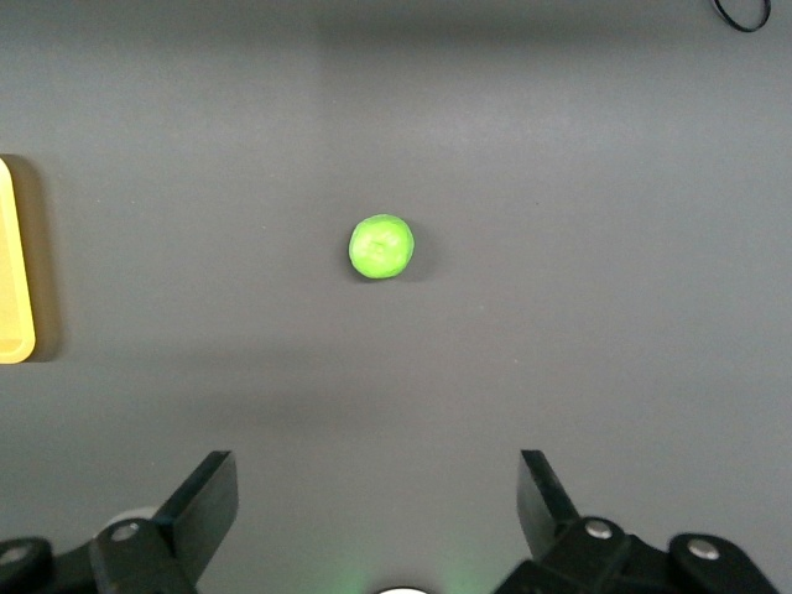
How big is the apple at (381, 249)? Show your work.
Real size ~ 7.2 cm
Edge pixels: (381, 214), (381, 279)
Size in the image = 279 - 214 = 65 px
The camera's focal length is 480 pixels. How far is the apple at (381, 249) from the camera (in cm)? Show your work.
Depth = focal length * real size / size in the image = 480 * 7.2 / 65 = 53.2 cm
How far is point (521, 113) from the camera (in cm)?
56.5
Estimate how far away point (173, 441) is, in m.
0.65
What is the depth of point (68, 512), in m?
0.67
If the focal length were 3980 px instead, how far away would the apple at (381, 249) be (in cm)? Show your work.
Depth = focal length * real size / size in the image = 3980 * 7.2 / 65 = 440.9 cm
